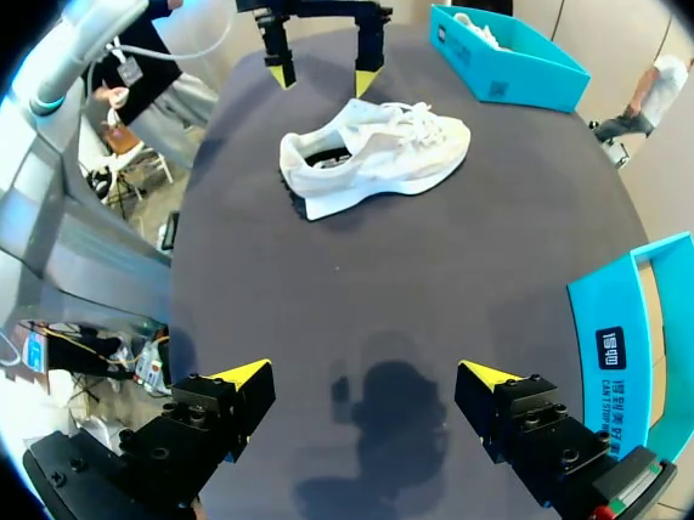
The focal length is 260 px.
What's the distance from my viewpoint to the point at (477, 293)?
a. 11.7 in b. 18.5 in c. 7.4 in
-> a.
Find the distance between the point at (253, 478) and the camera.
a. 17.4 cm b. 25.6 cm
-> b.
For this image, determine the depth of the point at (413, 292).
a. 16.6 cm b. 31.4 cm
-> b.
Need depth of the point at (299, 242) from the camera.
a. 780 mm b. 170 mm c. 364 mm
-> c.
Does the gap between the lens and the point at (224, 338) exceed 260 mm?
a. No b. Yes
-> b.
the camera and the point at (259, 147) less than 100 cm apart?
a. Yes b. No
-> a.
